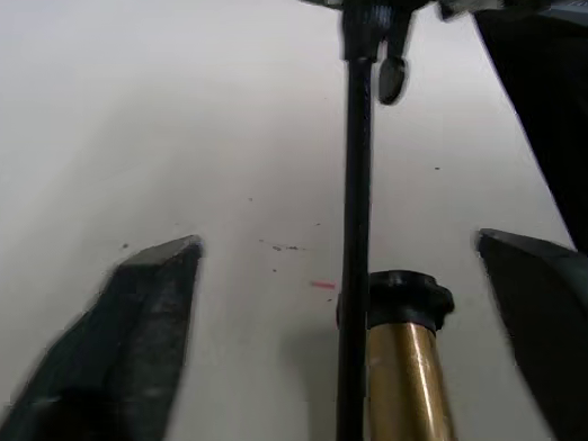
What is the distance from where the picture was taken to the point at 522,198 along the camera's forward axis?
236 mm

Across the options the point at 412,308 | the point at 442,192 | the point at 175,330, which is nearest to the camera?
the point at 175,330

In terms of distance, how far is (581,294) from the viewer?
0.218 ft

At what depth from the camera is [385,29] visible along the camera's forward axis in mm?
104

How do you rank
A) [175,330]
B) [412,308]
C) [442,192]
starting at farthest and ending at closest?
[442,192] > [412,308] > [175,330]

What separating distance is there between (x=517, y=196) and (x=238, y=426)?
0.609 ft

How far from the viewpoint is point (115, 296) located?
70 mm

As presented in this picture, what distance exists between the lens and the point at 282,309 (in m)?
0.178

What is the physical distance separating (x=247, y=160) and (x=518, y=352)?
7.22 inches

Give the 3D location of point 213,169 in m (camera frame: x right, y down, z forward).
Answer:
(-0.043, -0.028, 0.238)

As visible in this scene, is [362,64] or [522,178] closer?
[362,64]

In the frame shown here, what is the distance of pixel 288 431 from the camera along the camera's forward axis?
143mm

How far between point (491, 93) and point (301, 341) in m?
0.254

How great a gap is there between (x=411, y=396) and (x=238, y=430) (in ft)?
0.182

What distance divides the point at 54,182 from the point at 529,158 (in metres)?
0.269

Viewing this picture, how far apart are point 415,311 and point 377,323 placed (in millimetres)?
14

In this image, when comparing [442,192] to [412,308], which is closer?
[412,308]

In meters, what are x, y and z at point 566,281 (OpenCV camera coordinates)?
(0.044, 0.010, 0.070)

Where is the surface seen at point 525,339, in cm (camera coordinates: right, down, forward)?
(4.3, 2.2, 8.2)

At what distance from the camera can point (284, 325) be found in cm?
17.2

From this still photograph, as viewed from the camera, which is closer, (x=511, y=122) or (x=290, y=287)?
(x=290, y=287)

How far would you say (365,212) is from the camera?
10.1cm

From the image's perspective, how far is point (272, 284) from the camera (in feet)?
0.610
